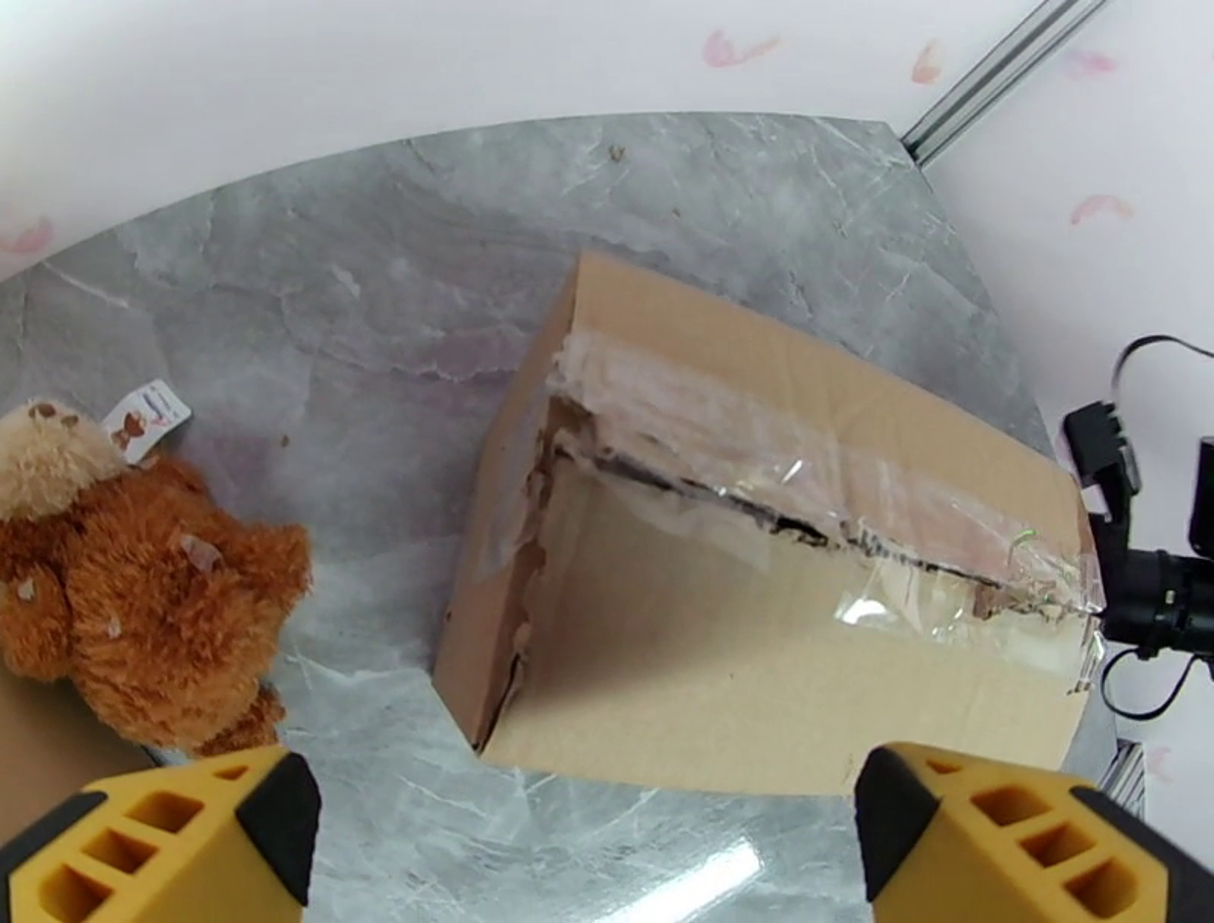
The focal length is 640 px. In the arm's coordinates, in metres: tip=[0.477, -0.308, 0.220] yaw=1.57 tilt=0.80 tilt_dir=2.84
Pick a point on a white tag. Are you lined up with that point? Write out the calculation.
White tag: pixel (147, 416)
Spot straight below the gripper: (542, 749)
Gap right in the picture ≈ -0.170 m
Gap up in the picture ≈ 0.119 m
Picture right, in the arm's axes = (cos(yaw), sin(yaw)) = (cos(1.57), sin(1.57)) = (0.001, 1.000)
Picture up, in the arm's axes = (-sin(yaw), cos(yaw)) = (-1.000, 0.001)
Move = gap right × picture right + gap up × picture up = -0.170 × (0.001, 1.000) + 0.119 × (-1.000, 0.001) = (-0.119, -0.170) m
New position = tip + move = (0.477, -0.308) + (-0.119, -0.170) = (0.358, -0.478) m
Length of the move = √((-0.119)² + (-0.170)²) = 0.208 m
Lined up (within 0.02 m)? 0.208 ≥ 0.02, so no
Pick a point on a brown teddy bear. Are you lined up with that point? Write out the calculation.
Brown teddy bear: pixel (135, 594)
Spot straight below the gripper: (542, 749)
Gap right in the picture ≈ -0.127 m
Gap up in the picture ≈ 0.030 m
Picture right, in the arm's axes = (cos(yaw), sin(yaw)) = (cos(1.57), sin(1.57)) = (0.001, 1.000)
Picture up, in the arm's axes = (-sin(yaw), cos(yaw)) = (-1.000, 0.001)
Move = gap right × picture right + gap up × picture up = -0.127 × (0.001, 1.000) + 0.030 × (-1.000, 0.001) = (-0.030, -0.127) m
New position = tip + move = (0.477, -0.308) + (-0.030, -0.127) = (0.447, -0.435) m
Length of the move = √((-0.030)² + (-0.127)²) = 0.130 m
Lined up (within 0.02 m)? 0.130 ≥ 0.02, so no
